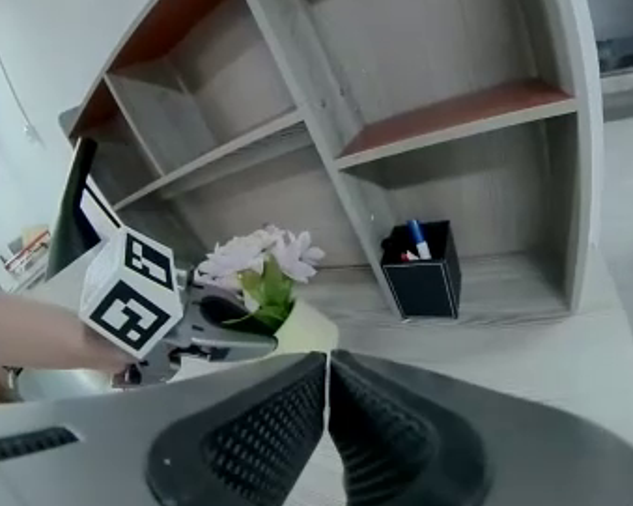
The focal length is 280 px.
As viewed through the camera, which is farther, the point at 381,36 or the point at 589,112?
the point at 381,36

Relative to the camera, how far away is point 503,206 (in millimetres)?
377

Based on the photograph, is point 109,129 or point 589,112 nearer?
point 589,112

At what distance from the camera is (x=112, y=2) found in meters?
0.399

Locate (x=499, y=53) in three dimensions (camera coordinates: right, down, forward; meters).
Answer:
(0.219, -0.235, 0.246)

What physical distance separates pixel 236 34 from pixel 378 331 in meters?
0.530

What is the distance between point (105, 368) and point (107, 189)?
52.7cm

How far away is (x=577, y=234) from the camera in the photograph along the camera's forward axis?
0.238 metres

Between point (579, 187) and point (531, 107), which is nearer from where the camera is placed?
point (531, 107)

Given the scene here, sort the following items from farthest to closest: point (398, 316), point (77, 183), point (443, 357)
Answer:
1. point (77, 183)
2. point (398, 316)
3. point (443, 357)

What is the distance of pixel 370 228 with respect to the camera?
0.365 m

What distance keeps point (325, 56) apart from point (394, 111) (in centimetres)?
12.0

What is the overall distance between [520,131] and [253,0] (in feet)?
1.190

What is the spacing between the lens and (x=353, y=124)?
34.9 centimetres

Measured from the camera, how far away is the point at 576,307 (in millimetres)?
289

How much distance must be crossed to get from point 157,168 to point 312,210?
0.293 m

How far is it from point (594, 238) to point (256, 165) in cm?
62.2

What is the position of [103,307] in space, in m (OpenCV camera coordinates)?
(-0.171, 0.047, 0.200)

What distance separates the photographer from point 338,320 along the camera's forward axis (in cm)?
49.8

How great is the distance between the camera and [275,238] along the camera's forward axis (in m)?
0.348

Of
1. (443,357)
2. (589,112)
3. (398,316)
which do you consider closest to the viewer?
(589,112)

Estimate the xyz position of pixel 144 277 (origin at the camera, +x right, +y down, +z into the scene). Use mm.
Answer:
(-139, 22, 212)

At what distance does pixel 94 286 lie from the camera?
0.204m
